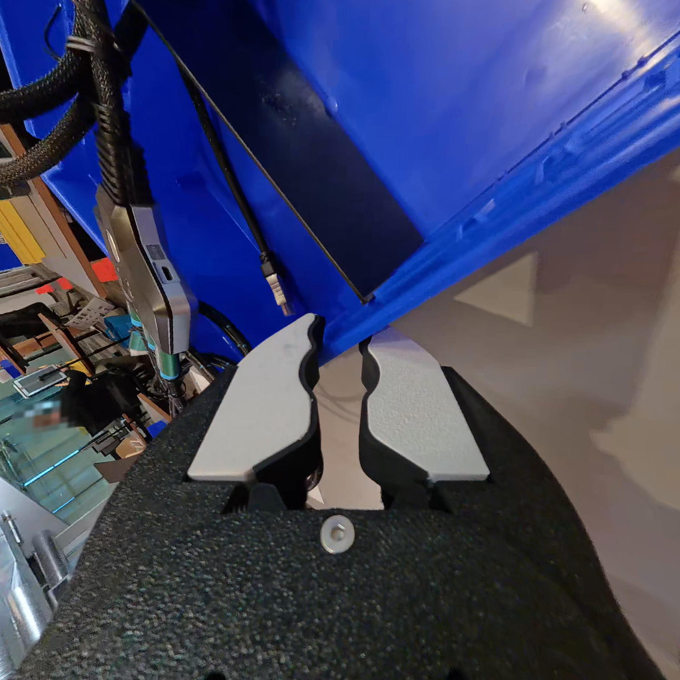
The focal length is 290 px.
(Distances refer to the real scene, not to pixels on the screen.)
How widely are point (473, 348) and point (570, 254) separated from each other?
7.4 cm

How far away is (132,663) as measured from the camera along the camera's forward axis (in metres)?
0.037

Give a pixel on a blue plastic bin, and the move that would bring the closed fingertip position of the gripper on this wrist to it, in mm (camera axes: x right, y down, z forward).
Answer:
[460, 110], offset (49, -83, -29)

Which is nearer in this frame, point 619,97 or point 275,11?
point 619,97

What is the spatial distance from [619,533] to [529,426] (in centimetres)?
9.8

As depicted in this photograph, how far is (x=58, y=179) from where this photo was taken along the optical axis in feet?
0.608

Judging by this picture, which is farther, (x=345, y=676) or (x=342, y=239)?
(x=342, y=239)

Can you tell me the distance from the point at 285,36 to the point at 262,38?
0.011m

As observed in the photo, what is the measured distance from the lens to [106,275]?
2744mm

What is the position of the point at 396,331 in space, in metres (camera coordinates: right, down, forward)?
(0.022, -0.003, 0.112)

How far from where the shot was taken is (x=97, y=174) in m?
0.188

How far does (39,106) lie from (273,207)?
0.408 ft

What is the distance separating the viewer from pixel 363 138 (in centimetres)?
13.7

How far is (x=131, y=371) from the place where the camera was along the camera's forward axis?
11.519 feet

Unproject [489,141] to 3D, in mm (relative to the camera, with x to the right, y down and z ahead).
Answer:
(61, -81, 116)

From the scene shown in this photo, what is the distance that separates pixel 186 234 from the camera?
0.760 feet

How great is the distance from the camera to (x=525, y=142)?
11.3 cm
